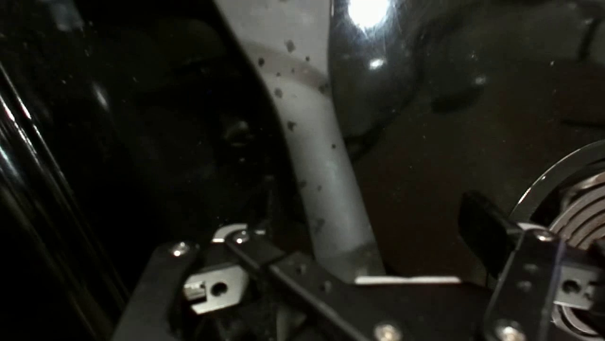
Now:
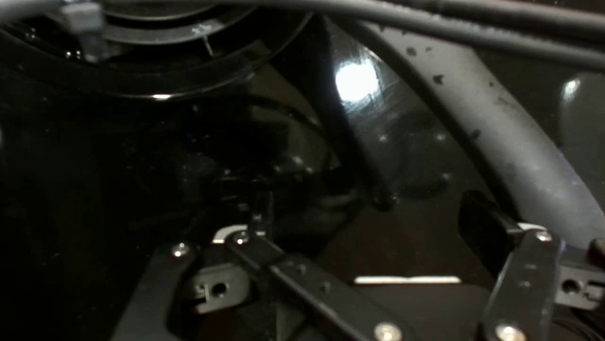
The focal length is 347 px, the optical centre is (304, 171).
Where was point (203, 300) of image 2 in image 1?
on the gripper
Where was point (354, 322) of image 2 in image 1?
on the gripper
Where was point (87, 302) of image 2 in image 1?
[230, 180]
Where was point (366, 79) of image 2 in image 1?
out of view
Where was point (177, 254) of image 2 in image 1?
on the gripper
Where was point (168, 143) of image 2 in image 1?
hidden
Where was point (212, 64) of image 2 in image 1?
out of view
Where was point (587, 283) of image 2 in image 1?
on the gripper
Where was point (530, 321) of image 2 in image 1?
on the gripper
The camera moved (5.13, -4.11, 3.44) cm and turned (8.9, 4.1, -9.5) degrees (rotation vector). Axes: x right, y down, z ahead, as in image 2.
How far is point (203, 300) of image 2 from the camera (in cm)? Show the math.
Match in image 1: it moves with the camera, so can't triangulate
Depth by eye ≈ 11.2 cm
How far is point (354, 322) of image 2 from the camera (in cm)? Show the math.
Match in image 1: it moves with the camera, so can't triangulate
Depth by eye ≈ 7.2 cm
